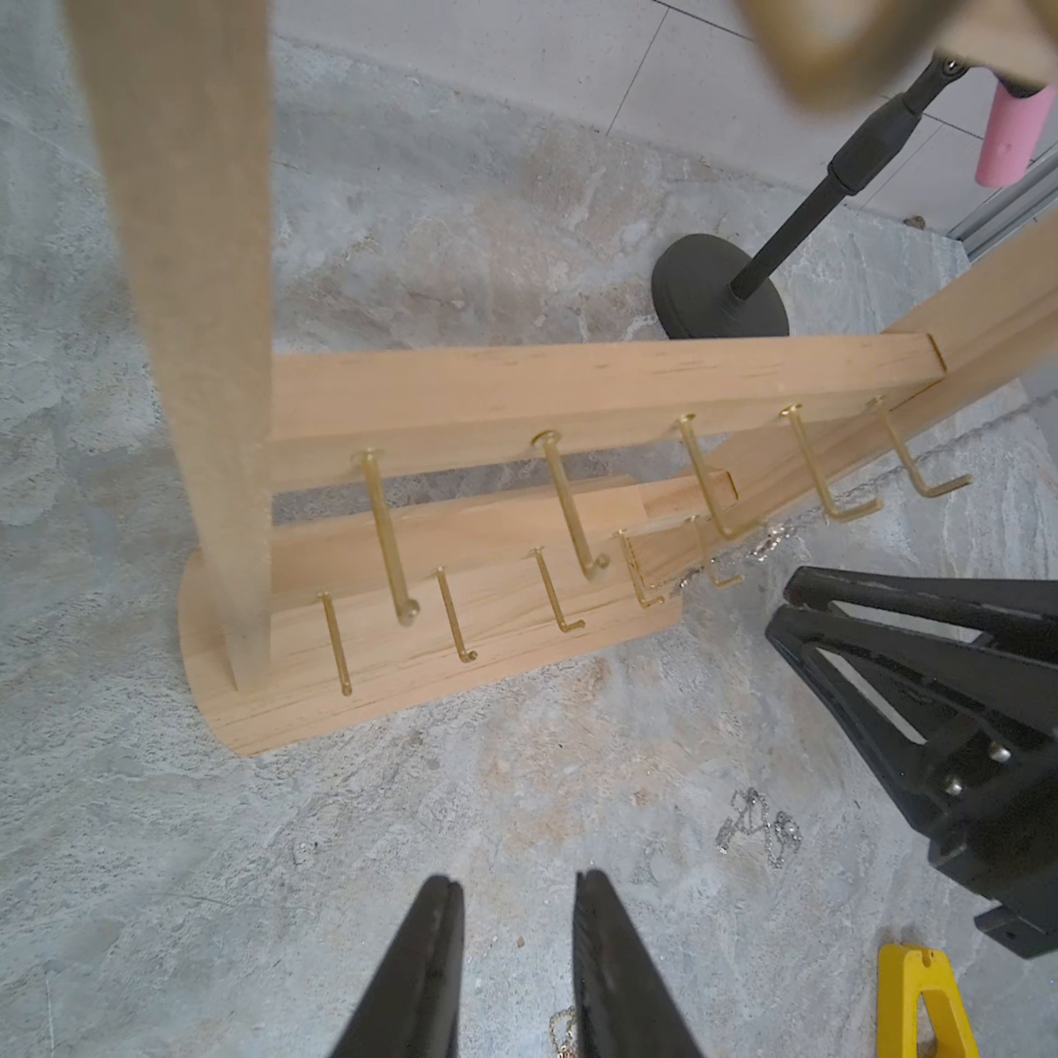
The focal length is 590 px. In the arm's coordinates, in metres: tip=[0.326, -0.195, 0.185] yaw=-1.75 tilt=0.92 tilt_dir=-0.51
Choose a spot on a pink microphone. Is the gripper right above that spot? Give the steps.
Pink microphone: at (1017, 126)
Going straight down, the gripper lands at: (358, 844)
Gap right in the image ≈ 0.260 m
Gap up in the image ≈ 0.301 m
Image right, in the arm's axes = (cos(yaw), sin(yaw)) = (cos(-1.75), sin(-1.75)) = (-0.178, -0.984)
Image up, in the arm's axes = (-sin(yaw), cos(yaw)) = (0.984, -0.178)
Move = gap right × image right + gap up × image up = 0.260 × (-0.178, -0.984) + 0.301 × (0.984, -0.178) = (0.250, -0.309) m
Target = tip + move = (0.326, -0.195) + (0.250, -0.309) = (0.576, -0.504) m
Distance to move = √(0.250² + (-0.309)²) = 0.397 m
Lined up (within 0.02 m)? 0.397 ≥ 0.02, so no
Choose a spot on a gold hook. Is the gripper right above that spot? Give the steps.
Gold hook: at (793, 413)
Going straight down, the gripper lands at: (358, 844)
Gap right in the image ≈ 0.081 m
Gap up in the image ≈ 0.105 m
Image right, in the arm's axes = (cos(yaw), sin(yaw)) = (cos(-1.75), sin(-1.75)) = (-0.178, -0.984)
Image up, in the arm's axes = (-sin(yaw), cos(yaw)) = (0.984, -0.178)
Move = gap right × image right + gap up × image up = 0.081 × (-0.178, -0.984) + 0.105 × (0.984, -0.178) = (0.089, -0.098) m
Target = tip + move = (0.326, -0.195) + (0.089, -0.098) = (0.415, -0.293) m
Distance to move = √(0.089² + (-0.098)²) = 0.132 m
Lined up (within 0.02 m)? 0.132 ≥ 0.02, so no
